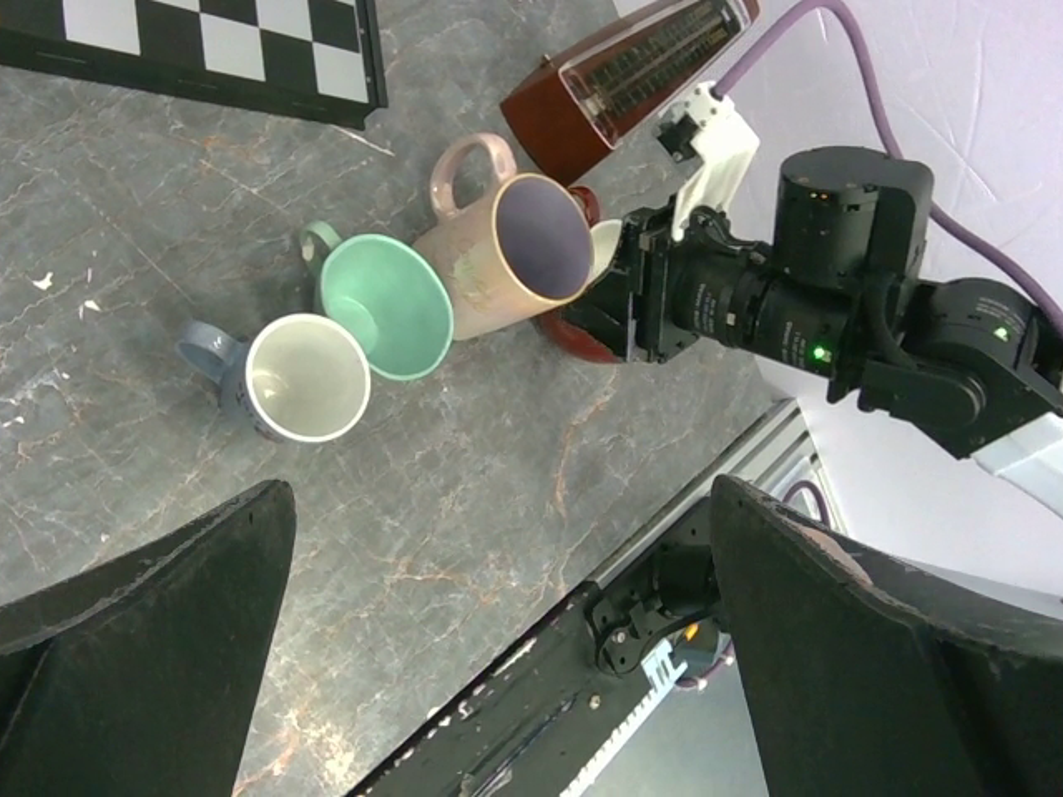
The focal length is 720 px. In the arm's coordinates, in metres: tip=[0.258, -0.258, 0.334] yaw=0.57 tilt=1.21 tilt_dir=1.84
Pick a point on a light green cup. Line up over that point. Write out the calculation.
Light green cup: pixel (381, 294)
Going straight down, the gripper lands at: (154, 539)
Gap right in the image ~ 0.123 m
Gap up in the image ~ 0.164 m
Image right, in the arm's axes = (cos(yaw), sin(yaw)) = (cos(0.57), sin(0.57)) = (0.842, 0.540)
Image up, in the arm's axes = (-sin(yaw), cos(yaw)) = (-0.540, 0.842)
Move = gap right * image right + gap up * image up = 0.123 * (0.842, 0.540) + 0.164 * (-0.540, 0.842) = (0.015, 0.205) m
Goal = tip + move = (0.258, -0.258) + (0.015, 0.205) = (0.273, -0.053) m
Length of the move = sqrt(0.015**2 + 0.205**2) = 0.206 m
Lined up before the move (within 0.02 m)? 0.206 >= 0.02, so no
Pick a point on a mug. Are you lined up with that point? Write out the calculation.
Mug: pixel (529, 241)
Going straight down, the gripper lands at: (154, 539)
Gap right in the image ~ 0.217 m
Gap up in the image ~ 0.213 m
Image right, in the arm's axes = (cos(yaw), sin(yaw)) = (cos(0.57), sin(0.57)) = (0.842, 0.540)
Image up, in the arm's axes = (-sin(yaw), cos(yaw)) = (-0.540, 0.842)
Move = gap right * image right + gap up * image up = 0.217 * (0.842, 0.540) + 0.213 * (-0.540, 0.842) = (0.068, 0.297) m
Goal = tip + move = (0.258, -0.258) + (0.068, 0.297) = (0.326, 0.039) m
Length of the move = sqrt(0.068**2 + 0.297**2) = 0.305 m
Lined up (within 0.02 m)? 0.305 >= 0.02, so no
